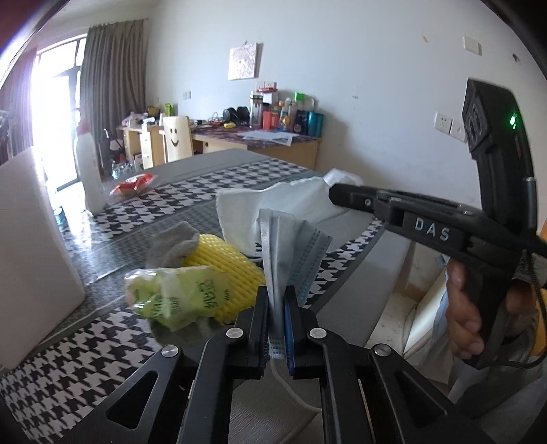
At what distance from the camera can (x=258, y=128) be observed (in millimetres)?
1103

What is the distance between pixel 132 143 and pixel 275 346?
273.1cm

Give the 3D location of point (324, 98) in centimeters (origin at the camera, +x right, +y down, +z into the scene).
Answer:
(28.0, -79.3, 98.5)

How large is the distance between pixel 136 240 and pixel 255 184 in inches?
9.68

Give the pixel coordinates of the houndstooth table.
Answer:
(102, 335)

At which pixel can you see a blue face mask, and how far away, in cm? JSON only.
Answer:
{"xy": [291, 246], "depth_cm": 12.5}

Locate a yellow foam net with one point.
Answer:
(225, 269)

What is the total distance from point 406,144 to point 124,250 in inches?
45.36

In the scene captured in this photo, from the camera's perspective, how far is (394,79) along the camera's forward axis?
69.5 centimetres

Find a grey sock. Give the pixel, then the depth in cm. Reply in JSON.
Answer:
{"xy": [174, 244], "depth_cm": 18.4}

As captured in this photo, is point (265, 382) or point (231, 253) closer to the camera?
point (265, 382)

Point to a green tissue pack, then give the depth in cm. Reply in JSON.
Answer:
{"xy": [178, 293], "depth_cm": 11.9}

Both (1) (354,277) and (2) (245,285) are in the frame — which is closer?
(2) (245,285)

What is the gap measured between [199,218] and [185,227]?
9.4cm

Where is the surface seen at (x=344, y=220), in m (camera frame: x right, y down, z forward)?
(0.059, -0.015, 0.174)

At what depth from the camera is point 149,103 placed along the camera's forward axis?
93.52 inches

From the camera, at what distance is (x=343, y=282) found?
213 mm

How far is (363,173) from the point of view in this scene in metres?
1.054

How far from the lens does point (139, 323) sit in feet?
0.476

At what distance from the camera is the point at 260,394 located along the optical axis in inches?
4.57

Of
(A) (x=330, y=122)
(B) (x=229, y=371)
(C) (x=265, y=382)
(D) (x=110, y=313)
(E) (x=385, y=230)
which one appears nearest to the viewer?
(B) (x=229, y=371)

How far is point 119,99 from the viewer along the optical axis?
2124 mm
